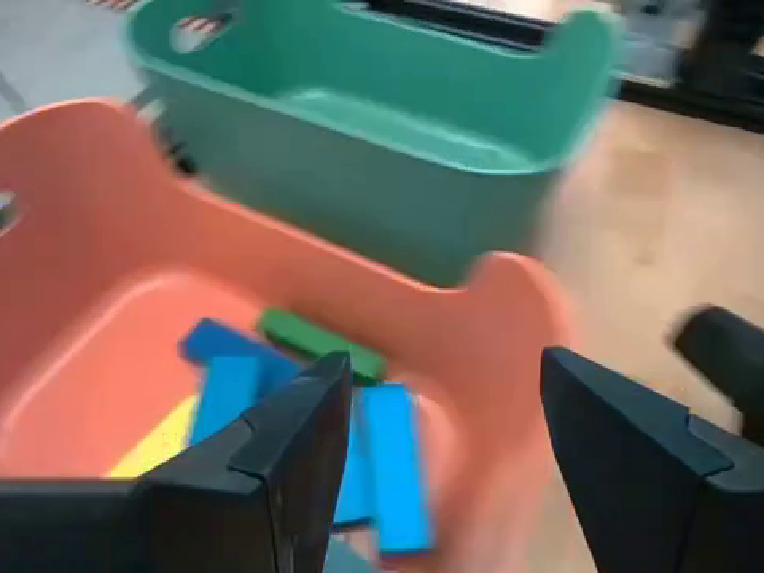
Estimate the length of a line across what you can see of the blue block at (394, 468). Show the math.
Physical size ≈ 2.3 cm
Endpoints: (371, 472), (420, 465)
Size in pixels = sqrt((420 - 371)^2 + (472 - 465)^2) = 49 px
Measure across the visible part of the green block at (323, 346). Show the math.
Physical size ≈ 7.8 cm
Endpoints: (262, 316), (382, 375)
Size in pixels = sqrt((382 - 262)^2 + (375 - 316)^2) = 134 px
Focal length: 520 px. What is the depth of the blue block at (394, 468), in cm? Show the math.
Distance from the camera = focal length * physical size / size in pixels = 520 * 2.3 / 49 = 24.4 cm
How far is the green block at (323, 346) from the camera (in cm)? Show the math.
Distance from the camera = focal length * physical size / size in pixels = 520 * 7.8 / 134 = 30.3 cm
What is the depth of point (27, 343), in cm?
27.6
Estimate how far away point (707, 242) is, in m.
0.364
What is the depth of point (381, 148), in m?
0.242
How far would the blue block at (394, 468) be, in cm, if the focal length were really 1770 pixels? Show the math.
Distance from the camera = focal length * physical size / size in pixels = 1770 * 2.3 / 49 = 83.1 cm
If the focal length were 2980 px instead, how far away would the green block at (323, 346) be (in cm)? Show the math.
Distance from the camera = focal length * physical size / size in pixels = 2980 * 7.8 / 134 = 173.5 cm
